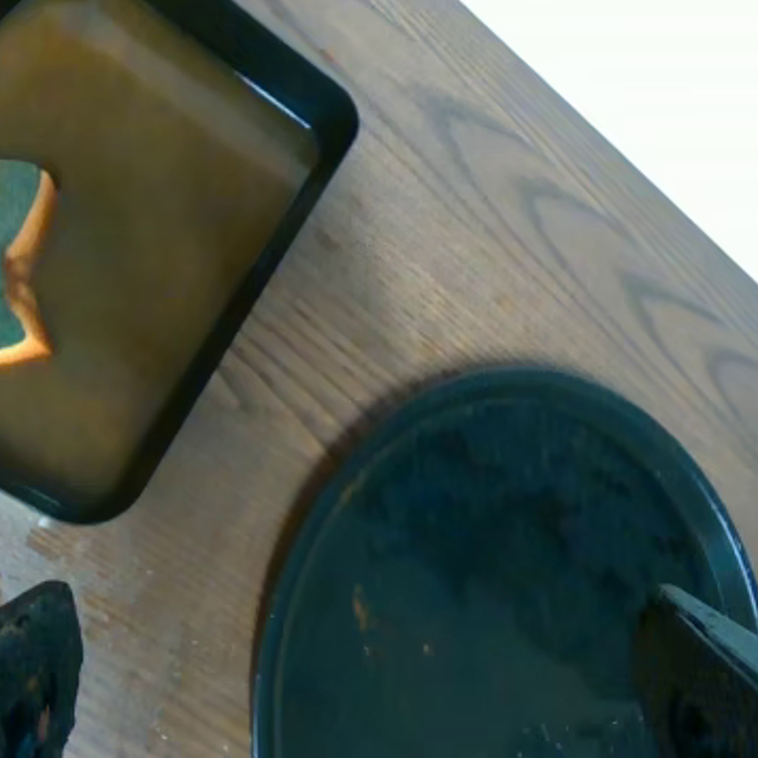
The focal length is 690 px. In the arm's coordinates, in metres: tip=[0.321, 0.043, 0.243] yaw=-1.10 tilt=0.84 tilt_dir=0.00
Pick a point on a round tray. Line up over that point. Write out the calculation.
Round tray: pixel (518, 505)
Where the gripper would land: (100, 581)
Gap right in the picture ≈ 0.235 m
Gap up in the picture ≈ 0.044 m
Picture right, in the arm's axes = (cos(yaw), sin(yaw)) = (cos(-1.10), sin(-1.10)) = (0.454, -0.891)
Picture up, in the arm's axes = (-sin(yaw), cos(yaw)) = (0.891, 0.454)
Move = gap right × picture right + gap up × picture up = 0.235 × (0.454, -0.891) + 0.044 × (0.891, 0.454) = (0.146, -0.189) m
Goal = tip + move = (0.321, 0.043) + (0.146, -0.189) = (0.467, -0.146) m
Distance to move = √(0.146² + (-0.189)²) = 0.239 m
Lined up before the move (within 0.02 m)? 0.239 ≥ 0.02, so no
